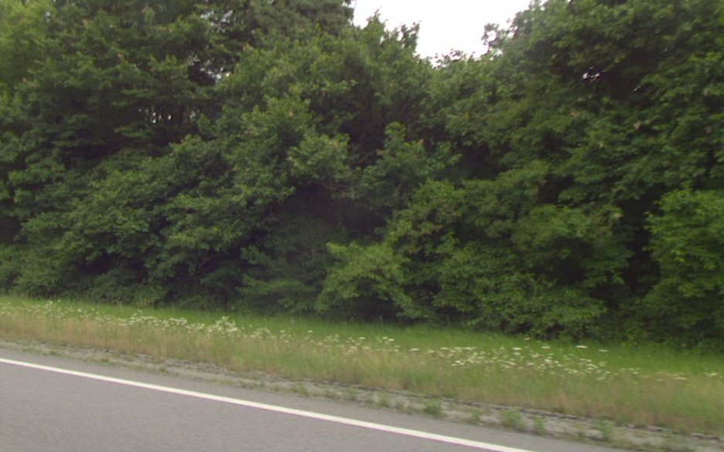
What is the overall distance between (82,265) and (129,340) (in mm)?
13789

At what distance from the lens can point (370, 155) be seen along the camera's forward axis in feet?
68.2

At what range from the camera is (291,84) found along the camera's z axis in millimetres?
19046

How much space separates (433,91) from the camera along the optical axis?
705 inches

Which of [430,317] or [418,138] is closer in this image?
[430,317]

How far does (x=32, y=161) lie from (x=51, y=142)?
9.51ft

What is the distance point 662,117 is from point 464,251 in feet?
14.8

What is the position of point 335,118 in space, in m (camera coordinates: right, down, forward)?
(-0.67, -2.50, 18.68)

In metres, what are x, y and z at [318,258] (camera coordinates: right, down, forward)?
(-1.07, 0.76, 18.78)

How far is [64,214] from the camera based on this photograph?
24817 mm

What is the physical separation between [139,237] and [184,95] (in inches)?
312

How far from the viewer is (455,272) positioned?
15.9m

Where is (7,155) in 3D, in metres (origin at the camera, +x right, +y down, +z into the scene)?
(-12.37, -2.43, 25.22)

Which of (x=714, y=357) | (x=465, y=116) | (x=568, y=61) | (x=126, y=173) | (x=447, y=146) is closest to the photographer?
(x=714, y=357)

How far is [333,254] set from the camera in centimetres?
1624

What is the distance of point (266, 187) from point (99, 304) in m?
6.33

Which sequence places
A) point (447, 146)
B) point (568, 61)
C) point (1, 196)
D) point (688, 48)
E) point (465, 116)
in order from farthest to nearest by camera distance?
1. point (1, 196)
2. point (447, 146)
3. point (465, 116)
4. point (568, 61)
5. point (688, 48)

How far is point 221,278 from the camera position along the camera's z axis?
19716mm

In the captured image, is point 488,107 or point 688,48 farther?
point 488,107

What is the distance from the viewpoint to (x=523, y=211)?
15.7m

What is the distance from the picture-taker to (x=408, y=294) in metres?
17.3

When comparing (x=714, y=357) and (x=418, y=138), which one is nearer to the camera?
(x=714, y=357)

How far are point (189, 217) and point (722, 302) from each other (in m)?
12.5
